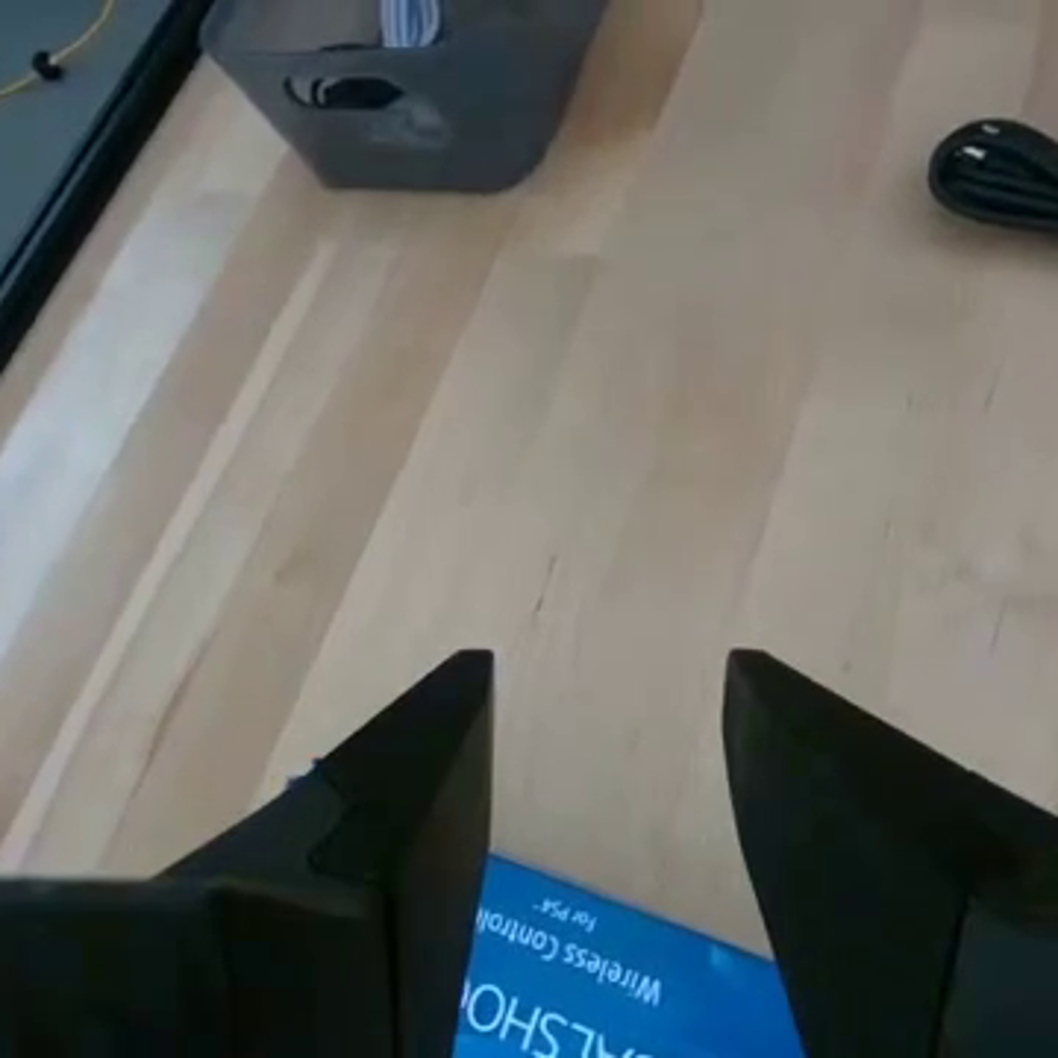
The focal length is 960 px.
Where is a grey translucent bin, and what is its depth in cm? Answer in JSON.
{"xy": [409, 119], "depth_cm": 40.3}
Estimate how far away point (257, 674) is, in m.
0.356
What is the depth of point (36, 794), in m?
0.361
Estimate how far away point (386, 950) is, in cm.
6.4
